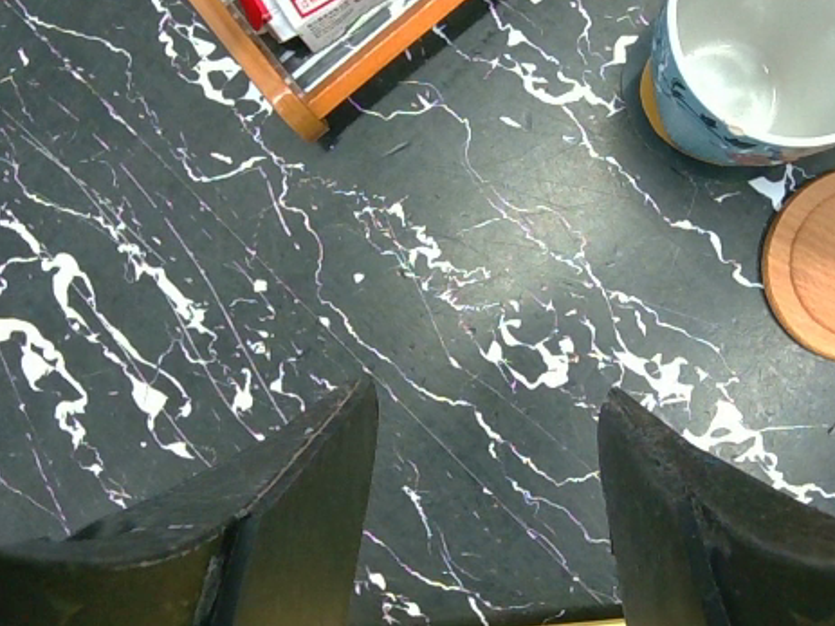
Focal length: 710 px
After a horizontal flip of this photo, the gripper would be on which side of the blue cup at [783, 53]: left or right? right
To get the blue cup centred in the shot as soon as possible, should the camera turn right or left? right
